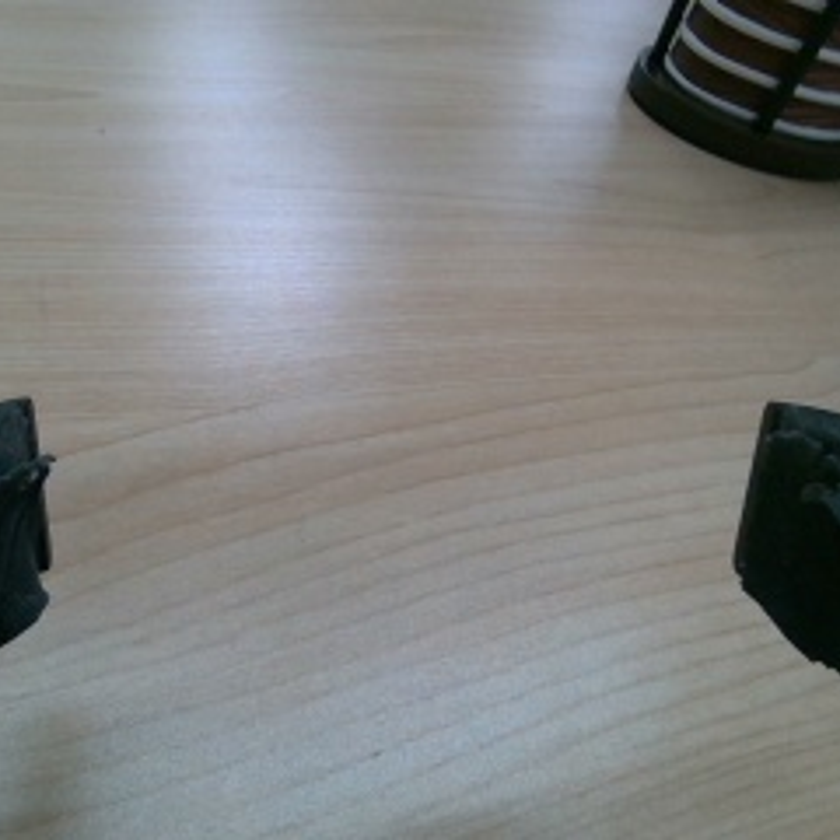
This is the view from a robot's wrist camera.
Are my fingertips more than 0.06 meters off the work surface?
No

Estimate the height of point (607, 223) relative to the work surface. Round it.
0.00 meters

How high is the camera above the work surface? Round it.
0.12 meters

